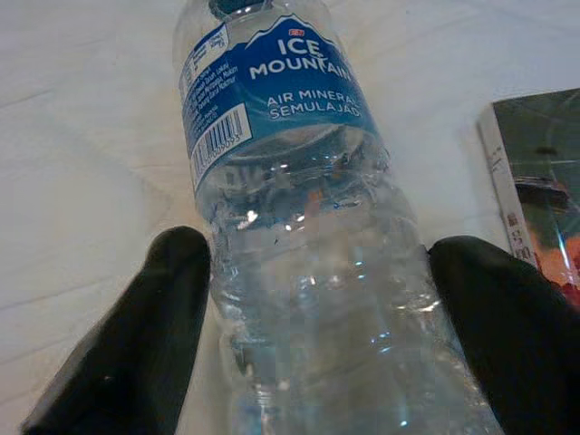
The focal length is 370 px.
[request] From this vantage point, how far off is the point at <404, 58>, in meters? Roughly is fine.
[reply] Roughly 0.15 meters from the viewpoint.
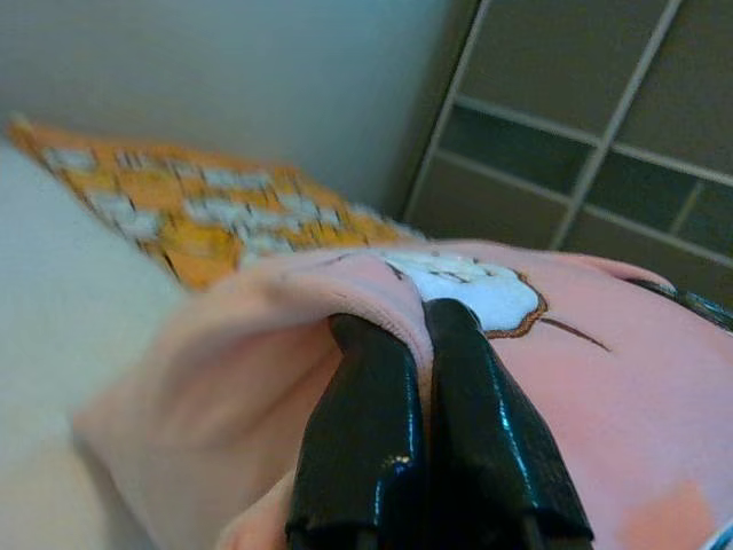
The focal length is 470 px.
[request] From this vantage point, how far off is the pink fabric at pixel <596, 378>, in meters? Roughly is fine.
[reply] Roughly 0.11 meters from the viewpoint.
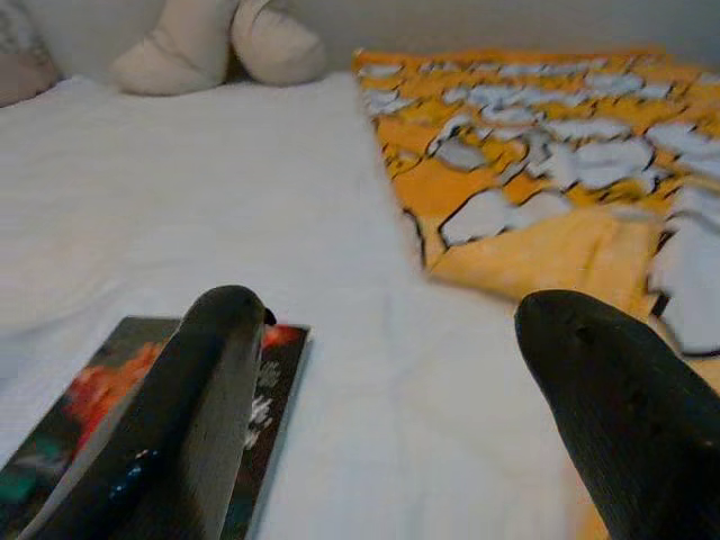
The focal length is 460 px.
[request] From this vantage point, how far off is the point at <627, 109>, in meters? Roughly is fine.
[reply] Roughly 0.73 meters from the viewpoint.
